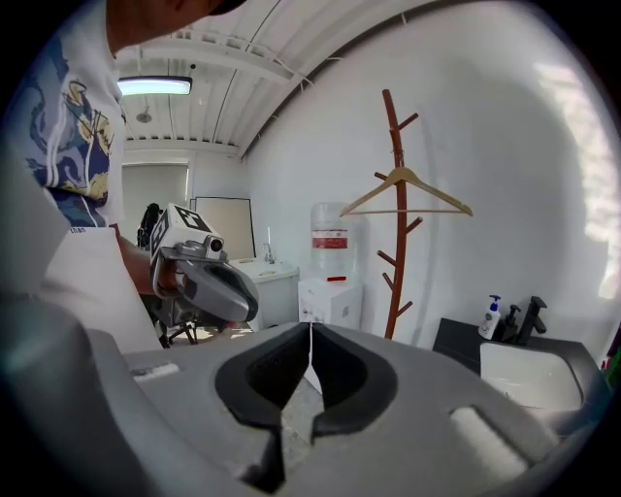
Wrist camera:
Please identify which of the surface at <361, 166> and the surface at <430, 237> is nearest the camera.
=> the surface at <430, 237>
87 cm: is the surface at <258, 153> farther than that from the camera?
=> yes
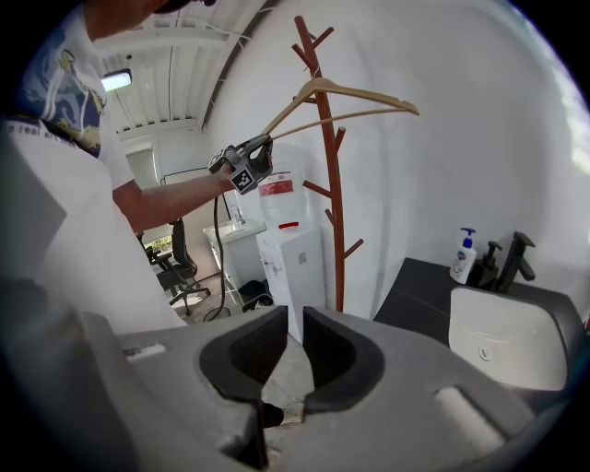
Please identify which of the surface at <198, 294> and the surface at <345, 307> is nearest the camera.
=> the surface at <345, 307>
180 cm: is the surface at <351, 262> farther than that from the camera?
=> no
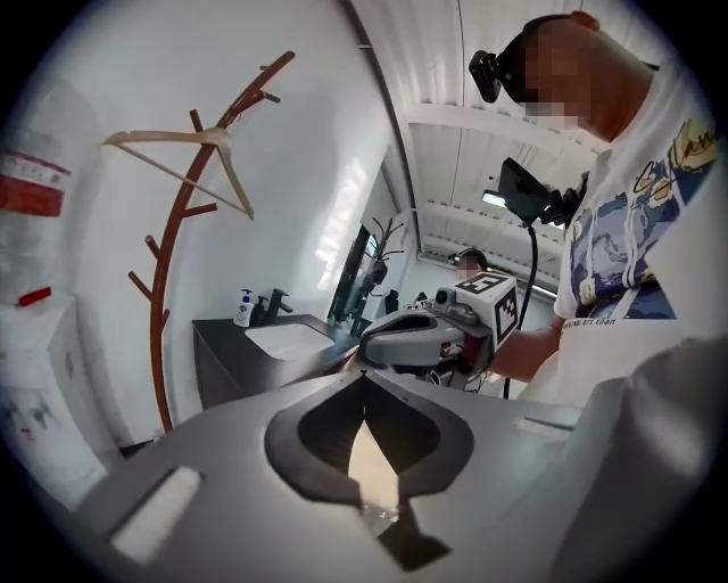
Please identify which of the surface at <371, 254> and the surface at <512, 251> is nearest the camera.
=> the surface at <371, 254>
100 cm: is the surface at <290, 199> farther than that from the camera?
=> no
